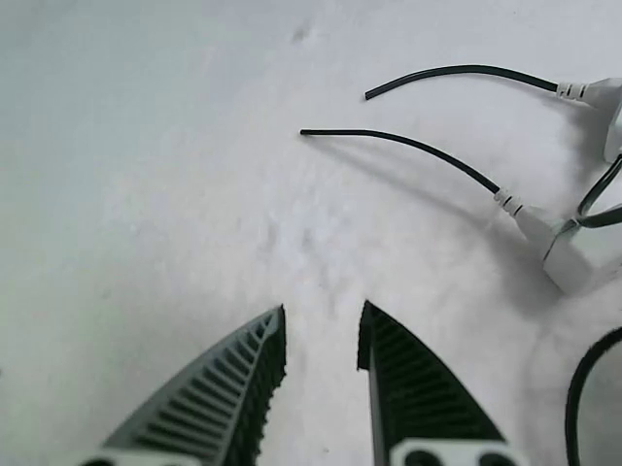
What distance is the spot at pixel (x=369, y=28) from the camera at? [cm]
27.2 cm
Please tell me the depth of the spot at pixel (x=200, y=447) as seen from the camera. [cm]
7.8 cm
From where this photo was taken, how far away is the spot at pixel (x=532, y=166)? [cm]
21.4 cm
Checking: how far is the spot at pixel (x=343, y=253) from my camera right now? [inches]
8.1 in
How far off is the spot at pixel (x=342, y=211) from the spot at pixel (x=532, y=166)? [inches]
3.7 in
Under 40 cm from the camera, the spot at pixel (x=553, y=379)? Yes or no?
yes
